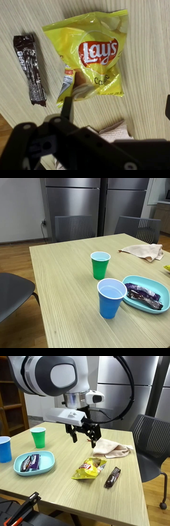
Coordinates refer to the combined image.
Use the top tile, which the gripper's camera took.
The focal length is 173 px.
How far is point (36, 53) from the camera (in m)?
0.305
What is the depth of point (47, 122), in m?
0.116
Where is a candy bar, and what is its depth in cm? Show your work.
Location: (30, 70)
Opposite edges: (23, 34), (36, 104)
Size in the image = √((36 − 23)² + (104 − 34)²) = 71 px
True size ≈ 13.0 cm
Depth = focal length × true size / size in the image = 173 × 13.0 / 71 = 31.7 cm
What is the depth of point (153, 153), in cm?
8.8
